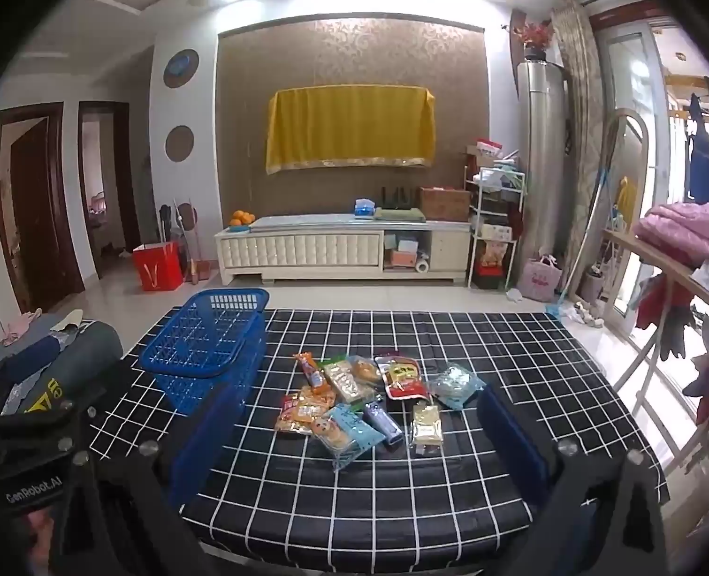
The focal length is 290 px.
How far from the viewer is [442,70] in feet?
5.156

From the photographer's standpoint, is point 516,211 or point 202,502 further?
point 516,211

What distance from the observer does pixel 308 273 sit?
1879 millimetres

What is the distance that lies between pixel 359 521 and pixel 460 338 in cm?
45.0

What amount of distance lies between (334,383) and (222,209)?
2050 mm

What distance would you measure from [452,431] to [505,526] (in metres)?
0.178

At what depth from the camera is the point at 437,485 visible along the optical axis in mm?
301

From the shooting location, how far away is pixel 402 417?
0.418m

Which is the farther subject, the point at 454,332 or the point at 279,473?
the point at 454,332

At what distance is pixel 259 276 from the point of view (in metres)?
2.011

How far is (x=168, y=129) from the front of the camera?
5.672 feet

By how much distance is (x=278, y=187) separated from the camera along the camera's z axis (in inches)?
77.84

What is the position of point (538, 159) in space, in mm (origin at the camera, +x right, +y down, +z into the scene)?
(1211, -871, 1485)

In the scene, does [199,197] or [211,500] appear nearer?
[211,500]

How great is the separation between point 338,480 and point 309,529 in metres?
0.083

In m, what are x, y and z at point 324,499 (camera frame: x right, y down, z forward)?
(-0.039, 0.264, 0.289)

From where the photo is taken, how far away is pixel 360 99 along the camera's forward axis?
5.391ft

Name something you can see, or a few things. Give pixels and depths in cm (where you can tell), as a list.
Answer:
- orange stick-shaped packet (310, 371): 49.5 cm
- clear bluish packet (457, 384)
- beige packet (425, 423): 38.6 cm
